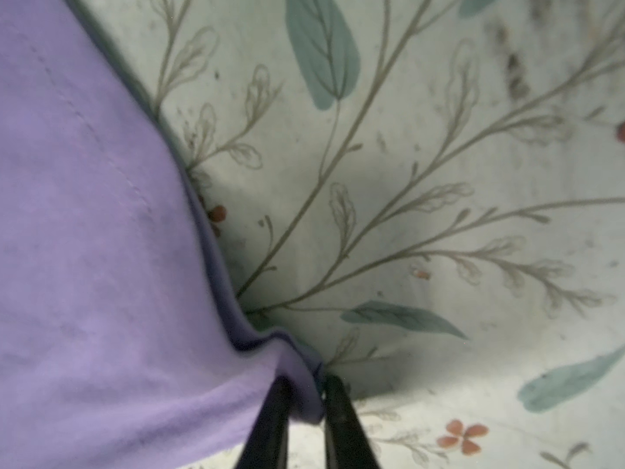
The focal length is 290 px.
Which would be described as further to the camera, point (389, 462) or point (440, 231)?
point (389, 462)

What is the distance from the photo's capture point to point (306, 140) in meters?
0.071

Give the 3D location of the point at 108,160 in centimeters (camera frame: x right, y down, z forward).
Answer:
(-5.3, -1.8, 7.5)

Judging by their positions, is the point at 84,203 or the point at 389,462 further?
the point at 389,462

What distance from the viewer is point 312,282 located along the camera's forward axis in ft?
0.277

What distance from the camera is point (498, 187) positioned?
70 mm

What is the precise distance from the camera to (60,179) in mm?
78

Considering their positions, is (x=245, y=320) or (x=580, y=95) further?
(x=245, y=320)

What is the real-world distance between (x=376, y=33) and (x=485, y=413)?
105mm

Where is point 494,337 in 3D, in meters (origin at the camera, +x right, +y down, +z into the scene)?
(0.051, 0.027, 0.084)

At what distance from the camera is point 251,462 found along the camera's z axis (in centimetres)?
6.3

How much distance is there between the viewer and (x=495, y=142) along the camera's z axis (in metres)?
0.067

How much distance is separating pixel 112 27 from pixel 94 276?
63 millimetres

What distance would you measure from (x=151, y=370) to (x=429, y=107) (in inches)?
4.25

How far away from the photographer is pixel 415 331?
8.6cm

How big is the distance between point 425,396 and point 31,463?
0.520 ft

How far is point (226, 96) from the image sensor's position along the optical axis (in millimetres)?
70

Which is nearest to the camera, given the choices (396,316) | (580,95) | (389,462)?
(580,95)

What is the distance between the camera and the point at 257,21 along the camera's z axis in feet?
0.208

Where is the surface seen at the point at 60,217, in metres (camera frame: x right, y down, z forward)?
(-0.071, -0.005, 0.081)

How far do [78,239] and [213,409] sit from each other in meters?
0.067

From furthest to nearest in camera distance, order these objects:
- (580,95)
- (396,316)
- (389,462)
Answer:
(389,462), (396,316), (580,95)

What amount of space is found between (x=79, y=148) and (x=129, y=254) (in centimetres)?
2.9
